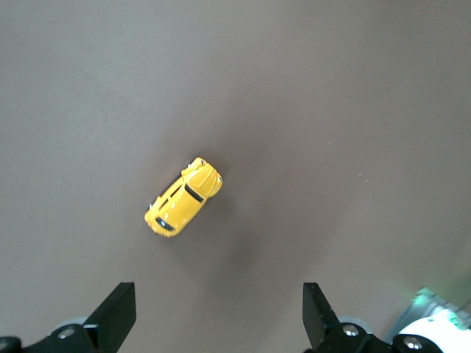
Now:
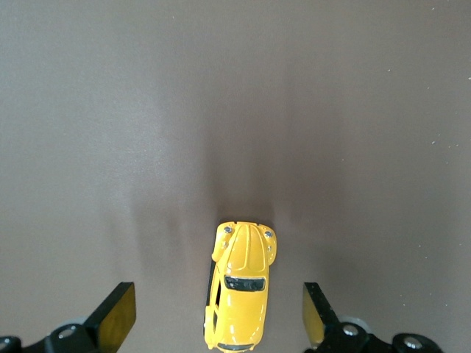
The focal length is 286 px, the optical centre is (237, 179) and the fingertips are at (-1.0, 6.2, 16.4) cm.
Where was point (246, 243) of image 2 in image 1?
[206, 175]
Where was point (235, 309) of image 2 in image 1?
[180, 203]
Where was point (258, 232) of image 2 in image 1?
[216, 174]
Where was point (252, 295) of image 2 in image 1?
[194, 202]
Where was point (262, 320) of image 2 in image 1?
[189, 219]
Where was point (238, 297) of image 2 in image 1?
[187, 197]
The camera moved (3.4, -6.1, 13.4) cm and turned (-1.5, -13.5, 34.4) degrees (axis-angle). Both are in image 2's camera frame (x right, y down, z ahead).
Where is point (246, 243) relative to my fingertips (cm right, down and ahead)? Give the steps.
Match in image 1: (206, 175)
Lens distortion: small
Without the rotation = (206, 175) rotated by (1.5, 13.5, -34.4) degrees = (271, 166)
Disparity in y = 166 - 243 = -77 px
Pixels from centre = 166 - 179 = -13 px
Depth = (focal length * move down - pixels from centre * move ahead) / disparity = (286 * (-6.1) - (-13) * 13.4) / (-77) = (-1744.6 - (-174.2)) / (-77) = -1570.4 / (-77) = 20.4 cm
Right of the camera = (x - centre x) * depth / focal length = (246 - 237) * 20.4 / 286 = 0.6 cm
Down from the camera = (y - centre y) * depth / focal length = (243 - 179) * 20.4 / 286 = 4.6 cm
From the fingertips = (right, down, depth) - fingertips = (0.6, 4.6, 20.4) - (-1.0, 6.2, 16.4) = (1.6, -1.6, 4.0) cm
Between the fingers? no
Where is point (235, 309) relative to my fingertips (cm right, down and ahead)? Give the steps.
Match in image 1: (180, 203)
Lens distortion: small
Without the rotation = (180, 203) rotated by (1.5, 13.5, -34.4) degrees = (265, 204)
Disparity in y = 204 - 309 = -105 px
Pixels from centre = 204 - 179 = 25 px
Depth = (focal length * move down - pixels from centre * move ahead) / disparity = (286 * (-6.1) - 25 * 13.4) / (-105) = (-1744.6 - 335) / (-105) = -2079.6 / (-105) = 19.8 cm
Right of the camera = (x - centre x) * depth / focal length = (235 - 237) * 19.8 / 286 = -0.1 cm
Down from the camera = (y - centre y) * depth / focal length = (309 - 179) * 19.8 / 286 = 9.0 cm
From the fingertips = (right, down, depth) - fingertips = (-0.1, 9.0, 19.8) - (-1.0, 6.2, 16.4) = (0.9, 2.8, 3.4) cm
Between the fingers? no
